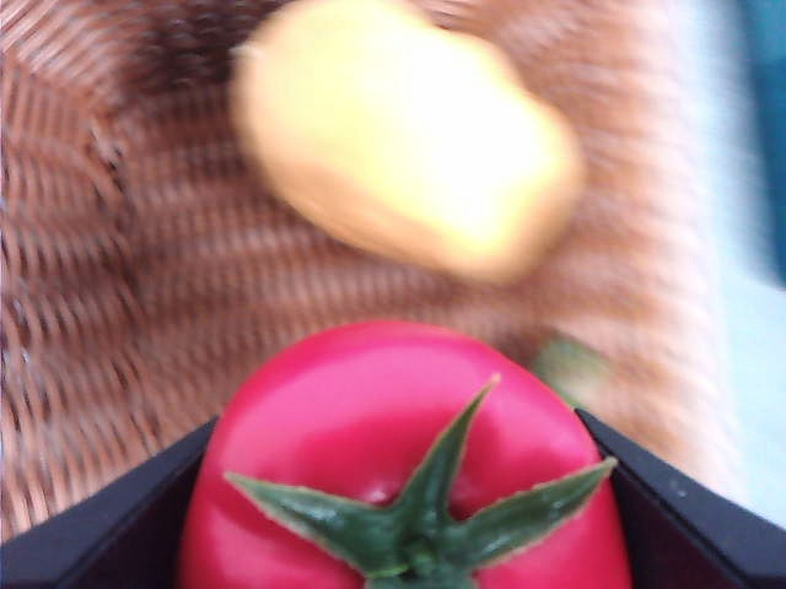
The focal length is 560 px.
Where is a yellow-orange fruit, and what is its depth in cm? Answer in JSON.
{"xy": [405, 153], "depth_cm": 13.4}
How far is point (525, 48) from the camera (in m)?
0.175
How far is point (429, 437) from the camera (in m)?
0.094
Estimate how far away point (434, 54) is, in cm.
13.2
